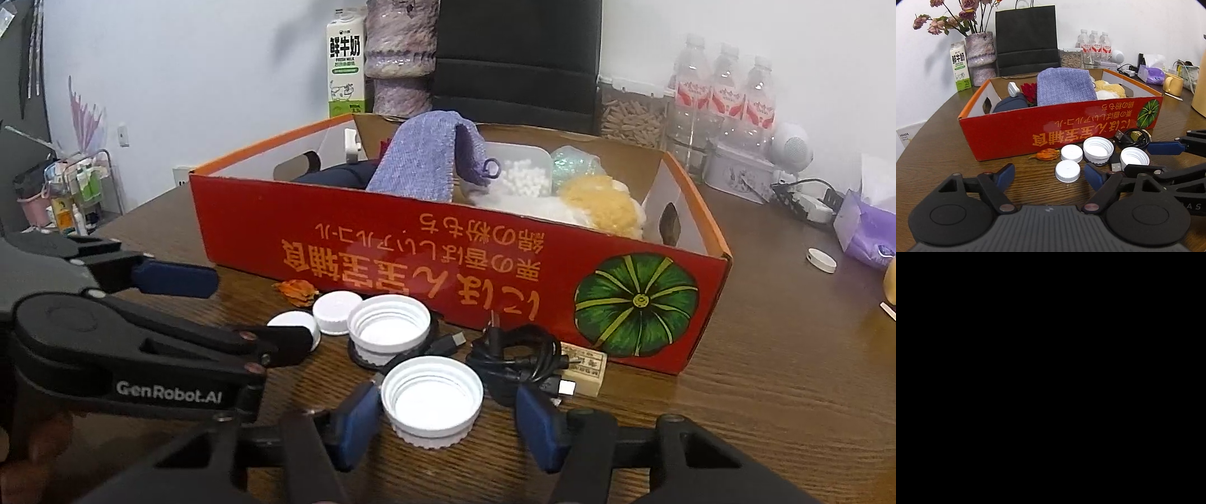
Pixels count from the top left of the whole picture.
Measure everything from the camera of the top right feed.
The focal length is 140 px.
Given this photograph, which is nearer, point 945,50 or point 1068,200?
point 1068,200

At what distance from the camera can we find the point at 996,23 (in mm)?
438

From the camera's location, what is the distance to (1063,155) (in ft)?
0.59

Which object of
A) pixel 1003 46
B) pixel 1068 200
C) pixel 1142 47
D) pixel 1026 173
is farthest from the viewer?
pixel 1142 47

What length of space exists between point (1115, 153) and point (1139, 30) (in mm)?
890

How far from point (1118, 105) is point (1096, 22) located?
2.188ft

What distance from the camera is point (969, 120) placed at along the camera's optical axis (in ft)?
0.48

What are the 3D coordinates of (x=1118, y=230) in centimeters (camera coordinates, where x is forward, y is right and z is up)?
(4.0, 2.6, -3.8)

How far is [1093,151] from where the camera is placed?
0.574 feet

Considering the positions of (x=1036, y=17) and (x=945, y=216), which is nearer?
(x=945, y=216)

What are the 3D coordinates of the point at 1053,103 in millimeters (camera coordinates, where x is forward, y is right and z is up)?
(225, 6, 42)

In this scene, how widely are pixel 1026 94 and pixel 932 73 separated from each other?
0.70 meters

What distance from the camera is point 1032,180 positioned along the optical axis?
162 millimetres

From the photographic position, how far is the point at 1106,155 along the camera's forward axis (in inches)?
6.68

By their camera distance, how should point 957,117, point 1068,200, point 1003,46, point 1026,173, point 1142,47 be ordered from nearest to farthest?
point 1068,200 → point 1026,173 → point 957,117 → point 1003,46 → point 1142,47

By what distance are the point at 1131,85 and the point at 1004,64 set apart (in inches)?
18.86

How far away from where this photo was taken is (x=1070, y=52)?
0.55 meters

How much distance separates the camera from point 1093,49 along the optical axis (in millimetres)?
606

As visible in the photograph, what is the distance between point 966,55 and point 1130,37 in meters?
0.87

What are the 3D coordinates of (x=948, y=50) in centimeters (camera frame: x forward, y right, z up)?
(51.5, -51.0, 40.2)

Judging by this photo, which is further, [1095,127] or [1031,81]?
[1031,81]

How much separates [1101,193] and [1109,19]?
2.778 ft

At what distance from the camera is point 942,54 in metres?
0.52
